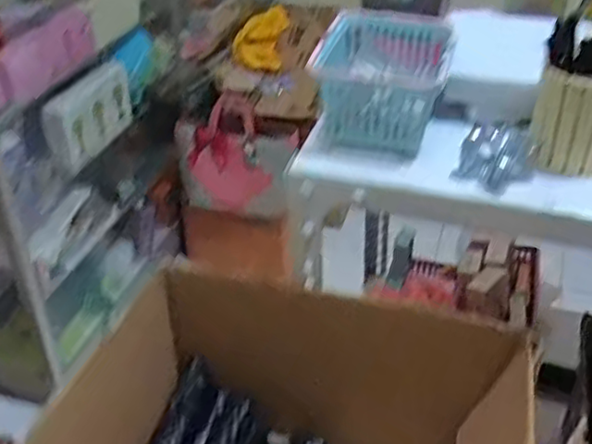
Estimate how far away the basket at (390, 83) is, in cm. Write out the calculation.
Endpoints: (378, 10), (378, 151)
Real size ≈ 14.4 cm
Size in the image = 151 − 10 = 141 px
Focal length ≈ 680 px
Distance = focal length × real size ÷ size in the image = 680 × 14.4 ÷ 141 = 69.4 cm
